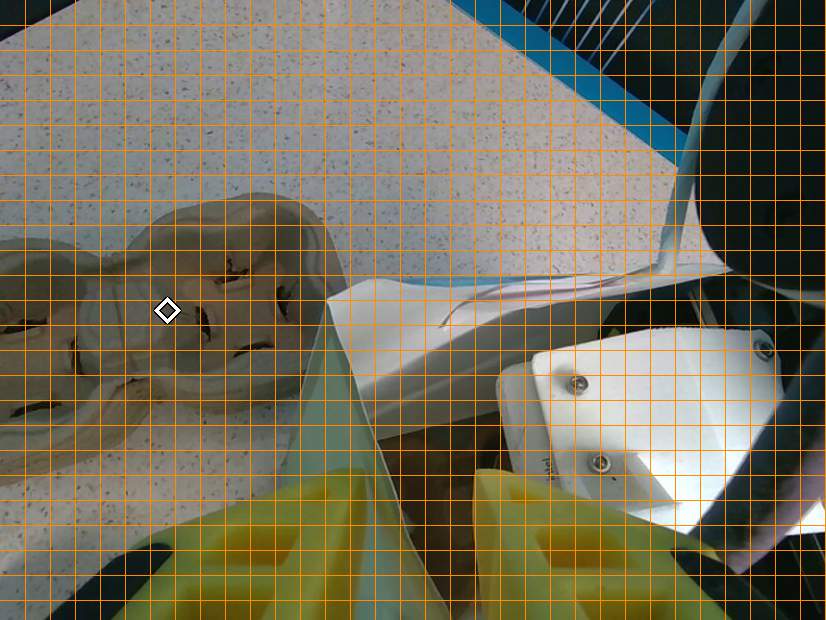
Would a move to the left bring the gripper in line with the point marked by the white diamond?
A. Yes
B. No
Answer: A.
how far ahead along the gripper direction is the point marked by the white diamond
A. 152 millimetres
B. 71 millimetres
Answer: A.
